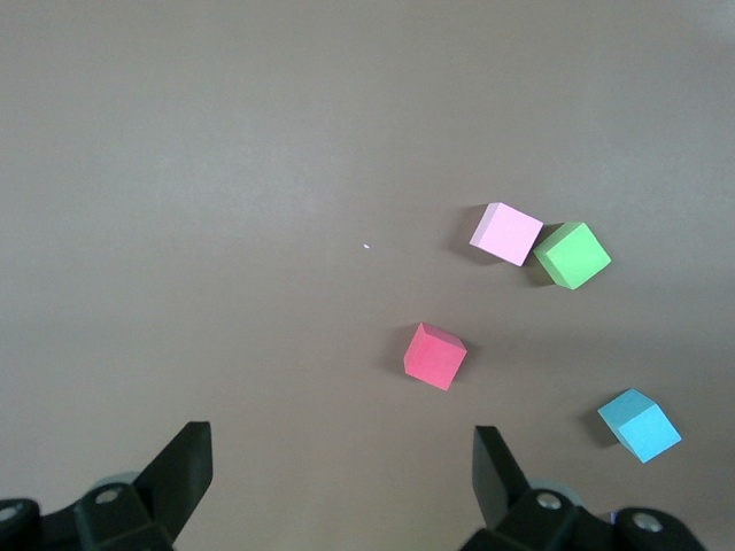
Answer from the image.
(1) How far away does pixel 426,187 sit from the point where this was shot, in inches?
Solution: approximately 23.8 inches
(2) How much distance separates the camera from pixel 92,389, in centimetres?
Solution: approximately 65.9 centimetres
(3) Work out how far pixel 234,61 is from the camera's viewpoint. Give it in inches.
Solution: approximately 23.4 inches
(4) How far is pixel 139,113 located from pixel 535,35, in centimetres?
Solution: approximately 54.1 centimetres
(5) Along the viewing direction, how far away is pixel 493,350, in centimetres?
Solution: approximately 62.9 centimetres
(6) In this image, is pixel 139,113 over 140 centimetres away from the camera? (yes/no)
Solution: no
